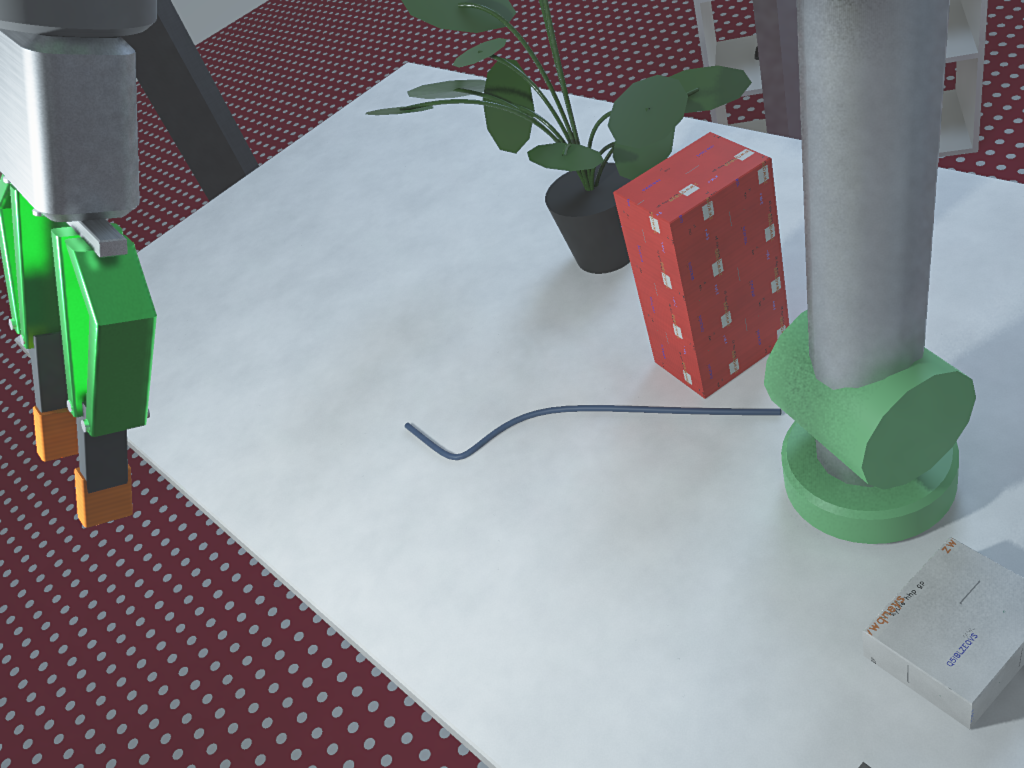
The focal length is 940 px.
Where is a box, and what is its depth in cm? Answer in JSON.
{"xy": [707, 260], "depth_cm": 69.1}
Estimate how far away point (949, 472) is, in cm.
61.9
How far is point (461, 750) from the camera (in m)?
1.639
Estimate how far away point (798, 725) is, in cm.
56.5
